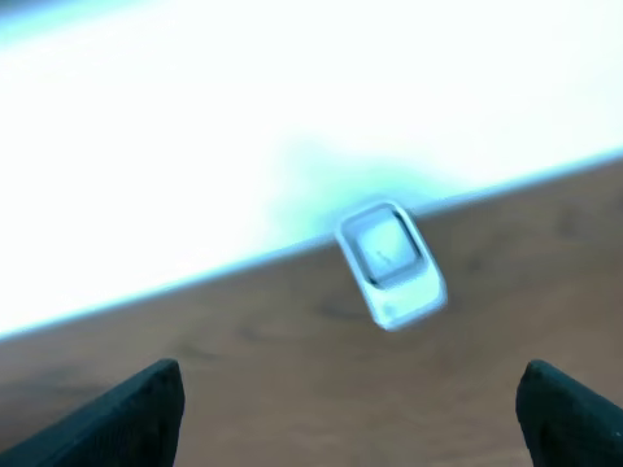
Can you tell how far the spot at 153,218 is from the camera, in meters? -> Around 0.523 m.
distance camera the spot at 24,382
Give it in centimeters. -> The depth is 61.9 cm.
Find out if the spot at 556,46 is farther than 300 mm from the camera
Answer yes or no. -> yes
